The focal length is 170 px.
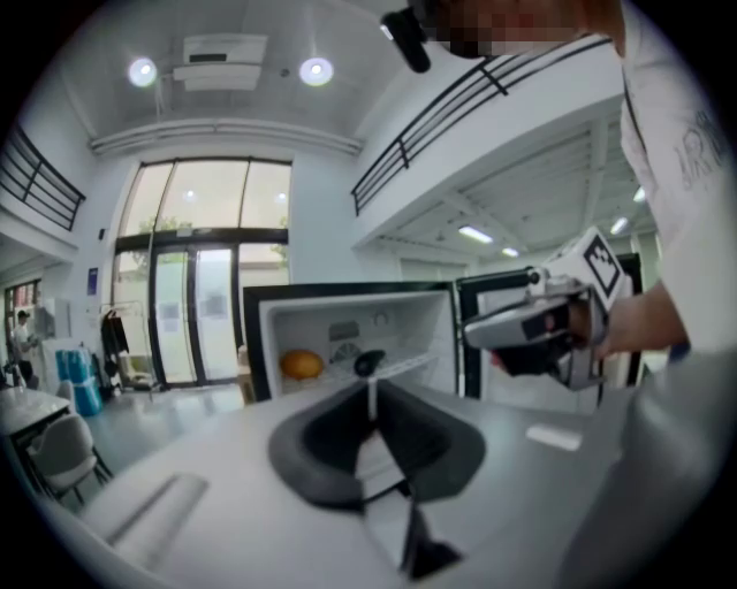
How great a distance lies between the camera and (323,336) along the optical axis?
17.06 inches

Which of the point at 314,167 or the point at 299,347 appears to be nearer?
the point at 299,347

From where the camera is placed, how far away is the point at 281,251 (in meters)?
2.948

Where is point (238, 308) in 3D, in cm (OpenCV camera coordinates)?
(-216.4, 24.0, 247.9)

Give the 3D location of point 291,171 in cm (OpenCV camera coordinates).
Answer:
(-155.7, -246.2, 288.8)

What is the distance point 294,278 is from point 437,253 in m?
3.617

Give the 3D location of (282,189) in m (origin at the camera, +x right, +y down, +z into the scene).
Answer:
(-1.758, -2.135, 2.987)

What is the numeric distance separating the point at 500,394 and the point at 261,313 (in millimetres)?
468

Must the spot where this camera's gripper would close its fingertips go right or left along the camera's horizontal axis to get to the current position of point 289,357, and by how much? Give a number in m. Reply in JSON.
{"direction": "left", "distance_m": 0.170}

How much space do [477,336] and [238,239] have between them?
347.5 cm

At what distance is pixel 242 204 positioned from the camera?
8.401 ft

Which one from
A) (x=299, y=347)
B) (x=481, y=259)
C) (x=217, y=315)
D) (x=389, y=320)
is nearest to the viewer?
(x=299, y=347)

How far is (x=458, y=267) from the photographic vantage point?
5.078m

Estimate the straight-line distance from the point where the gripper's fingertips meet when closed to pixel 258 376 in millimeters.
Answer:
179

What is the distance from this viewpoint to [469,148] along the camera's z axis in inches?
47.46

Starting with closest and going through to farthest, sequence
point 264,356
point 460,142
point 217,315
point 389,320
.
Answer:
1. point 264,356
2. point 389,320
3. point 460,142
4. point 217,315

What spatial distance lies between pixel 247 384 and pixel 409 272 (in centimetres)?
379.9

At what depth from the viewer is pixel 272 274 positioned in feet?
9.361

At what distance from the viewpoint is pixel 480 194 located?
2.099 metres

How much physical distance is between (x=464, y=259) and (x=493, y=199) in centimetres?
308.7

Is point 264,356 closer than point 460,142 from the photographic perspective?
Yes

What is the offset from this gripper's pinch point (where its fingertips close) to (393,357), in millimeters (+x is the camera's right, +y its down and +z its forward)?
(54, 113, 331)

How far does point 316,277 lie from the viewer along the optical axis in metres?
2.938

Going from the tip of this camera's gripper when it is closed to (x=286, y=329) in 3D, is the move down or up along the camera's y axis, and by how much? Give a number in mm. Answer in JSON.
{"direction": "down", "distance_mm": 31}

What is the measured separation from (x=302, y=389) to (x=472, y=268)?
19.656 feet

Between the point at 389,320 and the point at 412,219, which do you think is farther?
the point at 412,219

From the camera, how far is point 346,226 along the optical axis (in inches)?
130.31
